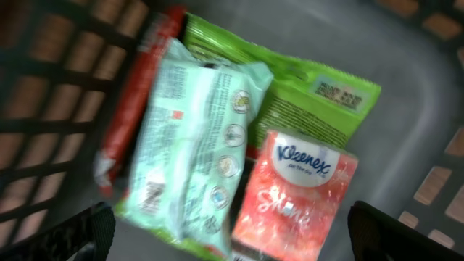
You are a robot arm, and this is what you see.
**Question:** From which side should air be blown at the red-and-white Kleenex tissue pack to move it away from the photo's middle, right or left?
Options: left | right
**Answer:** left

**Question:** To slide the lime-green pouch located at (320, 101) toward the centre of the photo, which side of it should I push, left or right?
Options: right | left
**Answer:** right

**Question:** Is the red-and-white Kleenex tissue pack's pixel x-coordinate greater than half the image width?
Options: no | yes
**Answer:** yes

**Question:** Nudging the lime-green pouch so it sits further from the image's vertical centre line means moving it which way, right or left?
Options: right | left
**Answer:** right

